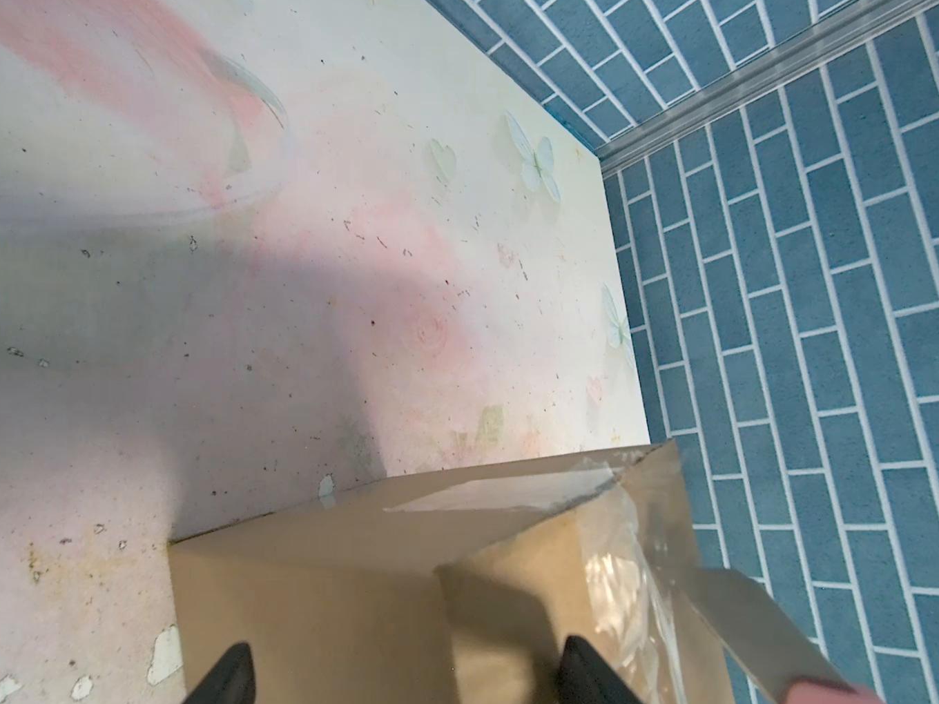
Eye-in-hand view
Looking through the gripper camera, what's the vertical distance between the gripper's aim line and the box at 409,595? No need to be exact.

17 mm up

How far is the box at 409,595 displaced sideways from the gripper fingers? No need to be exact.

2 mm right

